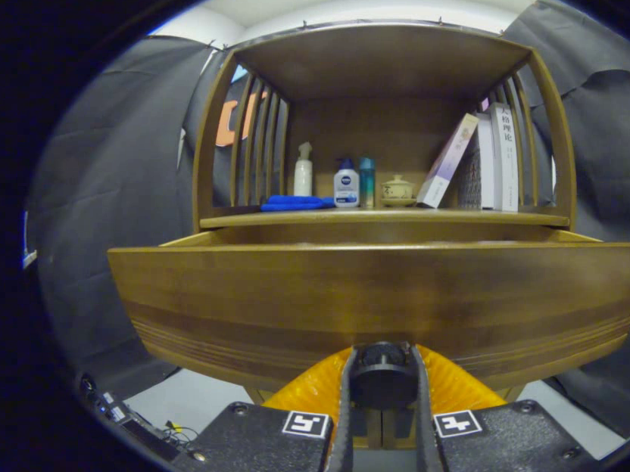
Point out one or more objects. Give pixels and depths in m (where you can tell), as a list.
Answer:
- drawer (382, 302): 0.125 m
- counter (382, 218)

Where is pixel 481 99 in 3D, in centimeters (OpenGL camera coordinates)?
(39.8, 44.7, -44.0)

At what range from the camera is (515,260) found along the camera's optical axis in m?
0.101

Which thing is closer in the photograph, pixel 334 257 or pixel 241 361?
pixel 334 257

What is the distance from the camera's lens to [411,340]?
12.3 cm

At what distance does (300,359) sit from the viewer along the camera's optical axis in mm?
145

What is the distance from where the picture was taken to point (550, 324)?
0.096 m

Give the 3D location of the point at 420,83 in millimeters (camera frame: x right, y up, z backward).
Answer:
(218, 448, -450)

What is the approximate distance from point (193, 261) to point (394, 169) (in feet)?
1.988

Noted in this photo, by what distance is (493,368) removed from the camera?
0.365 ft

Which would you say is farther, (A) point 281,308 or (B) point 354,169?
(B) point 354,169

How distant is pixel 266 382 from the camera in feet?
0.519

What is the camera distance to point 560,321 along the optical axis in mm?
93

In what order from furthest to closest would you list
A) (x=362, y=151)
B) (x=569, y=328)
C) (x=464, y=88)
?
1. (x=362, y=151)
2. (x=464, y=88)
3. (x=569, y=328)

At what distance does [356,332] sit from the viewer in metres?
0.131

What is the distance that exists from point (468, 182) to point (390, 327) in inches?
19.42

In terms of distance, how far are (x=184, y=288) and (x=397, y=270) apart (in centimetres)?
15.2

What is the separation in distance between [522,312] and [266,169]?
60.9cm
